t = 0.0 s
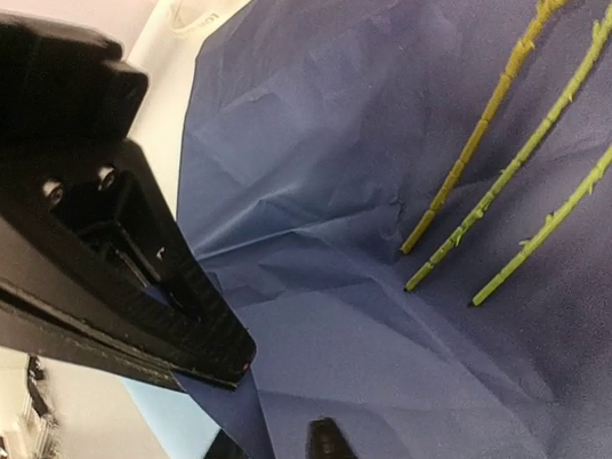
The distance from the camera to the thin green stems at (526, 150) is 19.3 cm.
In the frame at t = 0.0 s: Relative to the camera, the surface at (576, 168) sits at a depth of 17.4 cm.
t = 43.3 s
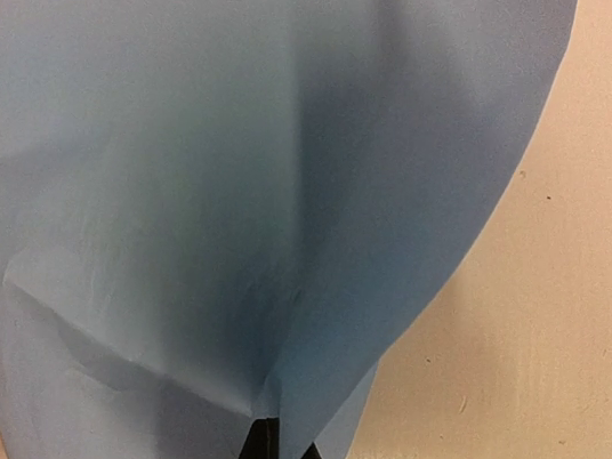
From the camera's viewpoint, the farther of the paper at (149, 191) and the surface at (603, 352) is the paper at (149, 191).
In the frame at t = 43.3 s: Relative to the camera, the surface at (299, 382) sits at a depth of 13.6 cm.
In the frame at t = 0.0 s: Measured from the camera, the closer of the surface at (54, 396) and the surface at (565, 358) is the surface at (565, 358).
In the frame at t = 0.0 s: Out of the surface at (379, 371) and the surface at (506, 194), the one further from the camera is the surface at (379, 371).
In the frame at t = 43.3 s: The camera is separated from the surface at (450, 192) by 13.5 cm.
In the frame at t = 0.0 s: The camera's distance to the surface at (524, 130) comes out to 19.4 cm.
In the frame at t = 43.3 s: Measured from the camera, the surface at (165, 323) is 15.0 cm away.
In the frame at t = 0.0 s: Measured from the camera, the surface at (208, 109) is 38.3 cm away.
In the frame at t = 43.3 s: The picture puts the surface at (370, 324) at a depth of 13.5 cm.
